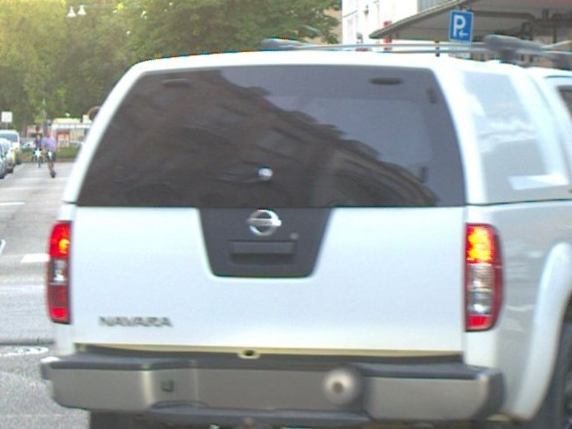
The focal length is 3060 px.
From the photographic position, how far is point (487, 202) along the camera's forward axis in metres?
10.7

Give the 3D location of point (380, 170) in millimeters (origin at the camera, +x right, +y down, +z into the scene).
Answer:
(332, -156, 10912)

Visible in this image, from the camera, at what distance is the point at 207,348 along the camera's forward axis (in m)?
11.1

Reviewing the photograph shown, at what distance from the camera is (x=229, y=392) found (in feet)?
36.1

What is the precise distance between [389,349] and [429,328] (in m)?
0.17

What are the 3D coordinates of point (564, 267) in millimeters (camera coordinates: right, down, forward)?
(1029, 194, 11439)

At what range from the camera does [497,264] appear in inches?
422

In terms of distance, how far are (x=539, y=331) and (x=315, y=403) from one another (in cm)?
83

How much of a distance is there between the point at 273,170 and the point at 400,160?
457 millimetres

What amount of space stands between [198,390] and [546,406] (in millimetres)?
1274

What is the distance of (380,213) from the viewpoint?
10.9 metres

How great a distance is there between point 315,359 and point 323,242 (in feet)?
1.39

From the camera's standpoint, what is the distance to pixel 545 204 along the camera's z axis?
37.3ft

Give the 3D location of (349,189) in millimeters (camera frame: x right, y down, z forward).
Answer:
(228, -87, 10924)

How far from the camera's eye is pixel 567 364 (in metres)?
11.3

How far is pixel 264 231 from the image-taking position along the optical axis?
1088cm

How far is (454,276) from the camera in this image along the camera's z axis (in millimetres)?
10752
